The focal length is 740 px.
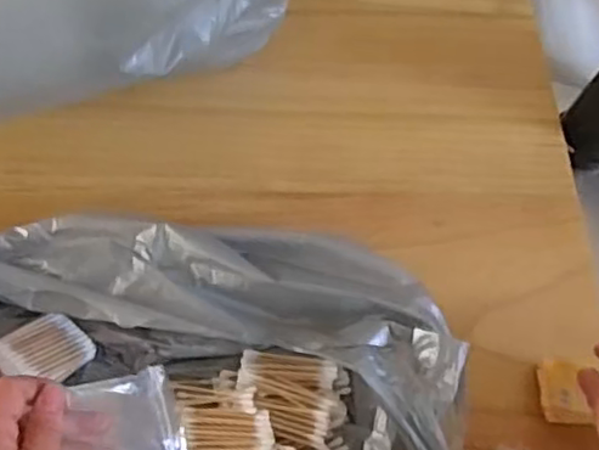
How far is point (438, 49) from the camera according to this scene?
0.789 meters

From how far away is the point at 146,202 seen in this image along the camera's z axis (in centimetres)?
68.7

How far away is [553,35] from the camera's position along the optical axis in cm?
88.0

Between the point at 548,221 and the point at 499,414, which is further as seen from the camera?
the point at 548,221

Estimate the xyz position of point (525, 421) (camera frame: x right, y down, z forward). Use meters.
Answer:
(0.175, 0.153, 0.626)

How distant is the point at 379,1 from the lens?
2.664ft

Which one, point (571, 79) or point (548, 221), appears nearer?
point (548, 221)

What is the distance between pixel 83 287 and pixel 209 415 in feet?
0.465

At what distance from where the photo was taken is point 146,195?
69.1cm

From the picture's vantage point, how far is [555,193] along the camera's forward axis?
2.389 feet

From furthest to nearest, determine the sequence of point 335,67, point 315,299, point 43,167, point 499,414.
point 335,67, point 43,167, point 499,414, point 315,299

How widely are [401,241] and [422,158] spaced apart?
9.7cm

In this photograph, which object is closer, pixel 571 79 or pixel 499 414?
pixel 499 414

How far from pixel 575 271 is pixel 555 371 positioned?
0.103 metres

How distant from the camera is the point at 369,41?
2.593 ft

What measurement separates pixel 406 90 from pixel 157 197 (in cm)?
28.1

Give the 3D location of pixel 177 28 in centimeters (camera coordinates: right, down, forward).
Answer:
(-9.3, -15.0, 54.2)

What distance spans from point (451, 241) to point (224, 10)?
0.955 ft

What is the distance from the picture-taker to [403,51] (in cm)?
78.7

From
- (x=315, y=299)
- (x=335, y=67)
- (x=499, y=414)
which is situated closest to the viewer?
(x=315, y=299)

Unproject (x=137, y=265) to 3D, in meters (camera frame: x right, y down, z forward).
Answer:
(-0.130, 0.032, 0.583)

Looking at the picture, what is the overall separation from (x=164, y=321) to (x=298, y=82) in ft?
1.045

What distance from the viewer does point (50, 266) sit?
1.945ft
